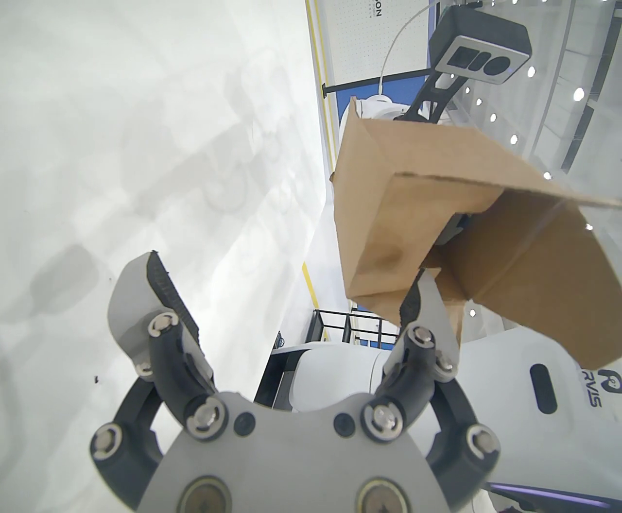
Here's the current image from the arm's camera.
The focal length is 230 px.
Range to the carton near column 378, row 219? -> 0.100 m or so.
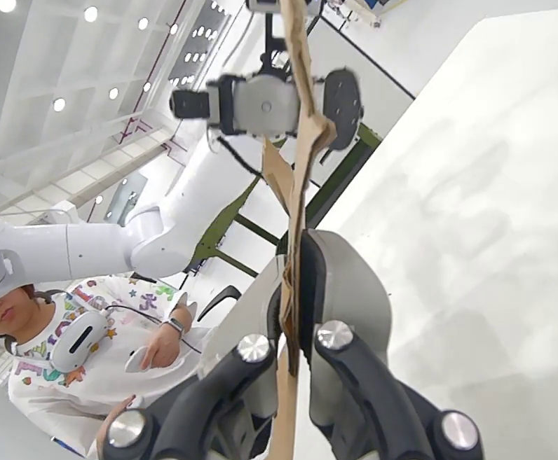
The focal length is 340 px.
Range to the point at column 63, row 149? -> 5.721 m or so.
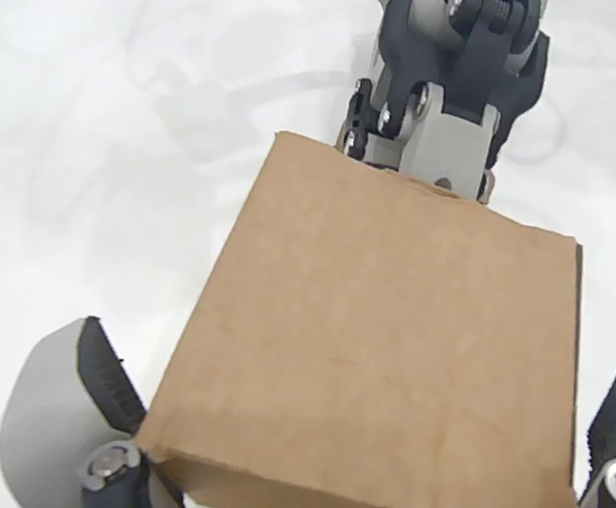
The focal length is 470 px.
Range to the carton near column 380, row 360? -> 0.090 m or so.
